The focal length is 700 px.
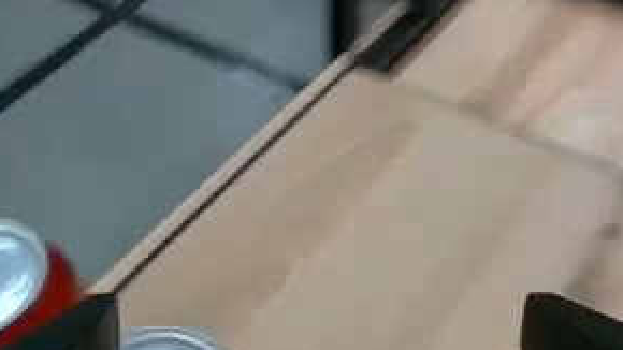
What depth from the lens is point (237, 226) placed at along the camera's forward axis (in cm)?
41.3

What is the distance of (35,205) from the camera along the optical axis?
58.63 inches

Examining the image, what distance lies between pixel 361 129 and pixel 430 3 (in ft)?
0.65

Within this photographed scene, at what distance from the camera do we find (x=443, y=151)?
0.45 m

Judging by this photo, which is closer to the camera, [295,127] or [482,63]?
[295,127]

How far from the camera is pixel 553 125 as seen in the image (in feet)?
1.70

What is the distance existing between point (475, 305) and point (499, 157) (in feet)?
0.37

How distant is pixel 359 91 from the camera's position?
497 millimetres

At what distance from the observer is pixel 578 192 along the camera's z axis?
0.41m

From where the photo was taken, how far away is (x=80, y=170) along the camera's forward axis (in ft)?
5.09

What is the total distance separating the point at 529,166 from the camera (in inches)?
16.99

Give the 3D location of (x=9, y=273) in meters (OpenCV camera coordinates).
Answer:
(-0.107, 0.035, 0.237)

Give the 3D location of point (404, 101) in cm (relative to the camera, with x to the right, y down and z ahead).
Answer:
(6.3, -4.9, 48.5)

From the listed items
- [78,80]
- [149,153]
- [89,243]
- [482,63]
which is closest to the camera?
[482,63]

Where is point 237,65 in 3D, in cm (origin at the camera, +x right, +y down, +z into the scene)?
(-19.3, -28.0, 179.1)

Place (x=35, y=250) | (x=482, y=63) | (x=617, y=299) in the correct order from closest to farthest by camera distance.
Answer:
(x=35, y=250), (x=617, y=299), (x=482, y=63)

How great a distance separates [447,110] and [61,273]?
0.992 feet

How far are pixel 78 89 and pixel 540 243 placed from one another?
1.58m

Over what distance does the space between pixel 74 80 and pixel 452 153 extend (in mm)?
1544

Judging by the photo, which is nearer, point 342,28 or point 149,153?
point 342,28

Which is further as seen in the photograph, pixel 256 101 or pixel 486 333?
pixel 256 101

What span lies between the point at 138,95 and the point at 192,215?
4.500 feet

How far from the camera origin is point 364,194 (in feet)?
1.39
